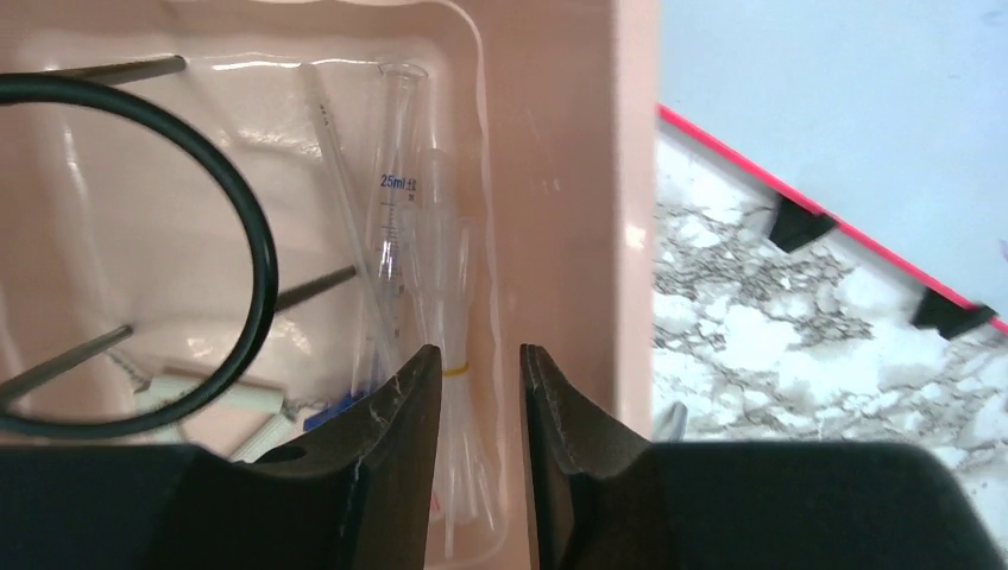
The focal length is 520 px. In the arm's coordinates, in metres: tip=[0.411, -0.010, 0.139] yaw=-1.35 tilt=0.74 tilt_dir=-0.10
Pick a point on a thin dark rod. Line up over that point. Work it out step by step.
Thin dark rod: pixel (57, 365)
Where the gripper would land: (436, 300)
Error right in the image ≈ -0.151 m
Error up in the image ≈ -0.020 m
Image right, in the arm's axes = (cos(yaw), sin(yaw)) = (cos(-1.35), sin(-1.35)) = (0.219, -0.976)
Image up, in the arm's axes = (-sin(yaw), cos(yaw)) = (0.976, 0.219)
Move = error right × image right + error up × image up = -0.151 × (0.219, -0.976) + (-0.020) × (0.976, 0.219) = (-0.053, 0.143) m
New position = tip + move = (0.411, -0.010) + (-0.053, 0.143) = (0.358, 0.133) m
Length of the move = √((-0.053)² + 0.143²) = 0.153 m
Lined up already (within 0.02 m)? 0.153 ≥ 0.02, so no
